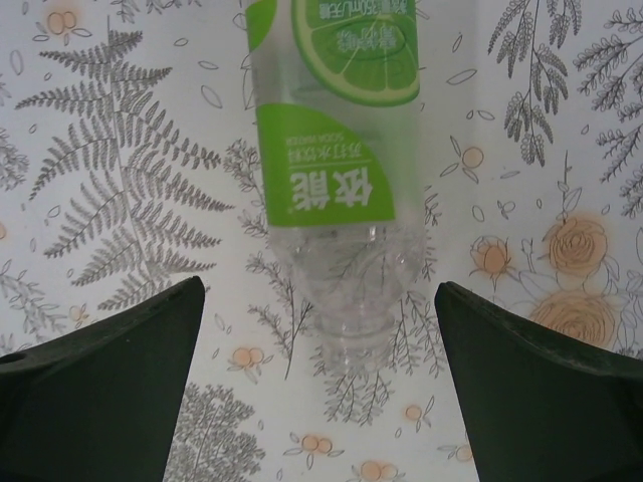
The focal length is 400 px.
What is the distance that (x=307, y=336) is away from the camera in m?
0.20

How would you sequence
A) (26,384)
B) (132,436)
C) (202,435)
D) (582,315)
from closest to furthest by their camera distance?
(26,384)
(132,436)
(582,315)
(202,435)

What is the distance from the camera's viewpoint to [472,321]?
0.11 metres

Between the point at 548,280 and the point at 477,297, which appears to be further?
the point at 548,280

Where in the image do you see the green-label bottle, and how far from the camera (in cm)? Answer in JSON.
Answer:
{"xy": [332, 151], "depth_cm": 12.5}

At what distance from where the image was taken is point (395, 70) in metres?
0.12

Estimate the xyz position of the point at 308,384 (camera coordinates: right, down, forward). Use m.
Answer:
(-0.008, 0.076, 0.207)

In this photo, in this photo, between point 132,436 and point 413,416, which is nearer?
point 132,436

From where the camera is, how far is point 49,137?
0.19 meters

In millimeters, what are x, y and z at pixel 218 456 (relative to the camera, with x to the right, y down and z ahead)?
(-59, 122, 220)

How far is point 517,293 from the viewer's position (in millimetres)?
189

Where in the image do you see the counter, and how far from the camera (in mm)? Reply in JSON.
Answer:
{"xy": [121, 151], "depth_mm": 187}

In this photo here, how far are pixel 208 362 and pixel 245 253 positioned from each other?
64 millimetres

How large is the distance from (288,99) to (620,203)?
0.515 feet

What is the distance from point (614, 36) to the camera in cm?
16.3

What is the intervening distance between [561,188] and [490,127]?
0.04 meters

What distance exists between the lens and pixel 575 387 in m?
0.07

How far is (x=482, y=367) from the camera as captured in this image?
0.350 ft

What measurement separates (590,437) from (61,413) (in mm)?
91
